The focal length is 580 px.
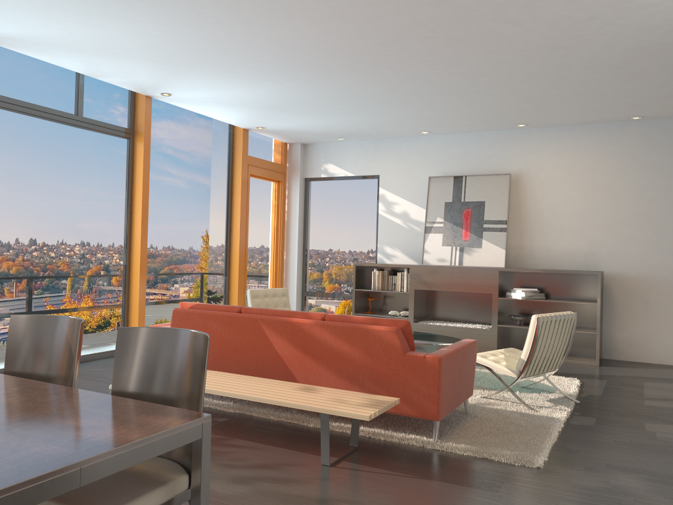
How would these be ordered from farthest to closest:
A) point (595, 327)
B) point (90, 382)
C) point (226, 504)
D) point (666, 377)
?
point (595, 327) > point (666, 377) > point (90, 382) > point (226, 504)

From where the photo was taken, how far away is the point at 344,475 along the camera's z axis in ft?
11.2

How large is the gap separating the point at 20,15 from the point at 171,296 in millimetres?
4004

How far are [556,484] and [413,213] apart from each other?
5990 mm

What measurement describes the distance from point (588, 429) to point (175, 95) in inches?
222

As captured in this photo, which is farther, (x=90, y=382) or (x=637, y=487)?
(x=90, y=382)

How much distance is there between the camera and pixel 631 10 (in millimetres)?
4305

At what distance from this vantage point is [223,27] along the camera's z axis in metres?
4.84

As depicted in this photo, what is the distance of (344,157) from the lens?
961 cm

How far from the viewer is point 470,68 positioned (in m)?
5.71

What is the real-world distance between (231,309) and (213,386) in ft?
2.69

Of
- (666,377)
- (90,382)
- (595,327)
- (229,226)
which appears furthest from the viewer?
(229,226)

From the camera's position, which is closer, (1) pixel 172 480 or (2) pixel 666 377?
(1) pixel 172 480

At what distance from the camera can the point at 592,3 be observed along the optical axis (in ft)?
13.8

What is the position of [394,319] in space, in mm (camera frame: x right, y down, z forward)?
(405, 500, 4058)

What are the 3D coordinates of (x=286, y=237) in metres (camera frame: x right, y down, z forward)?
(-0.86, -0.18, 10.01)

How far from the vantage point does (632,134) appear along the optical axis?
7.65 meters

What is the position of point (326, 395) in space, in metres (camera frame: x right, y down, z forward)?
(-0.07, 0.98, 3.84)

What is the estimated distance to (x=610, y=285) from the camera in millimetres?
7737

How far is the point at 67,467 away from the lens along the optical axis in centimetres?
154

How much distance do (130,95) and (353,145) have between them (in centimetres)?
371

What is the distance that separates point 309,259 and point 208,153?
2594mm

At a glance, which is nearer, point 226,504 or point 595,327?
point 226,504
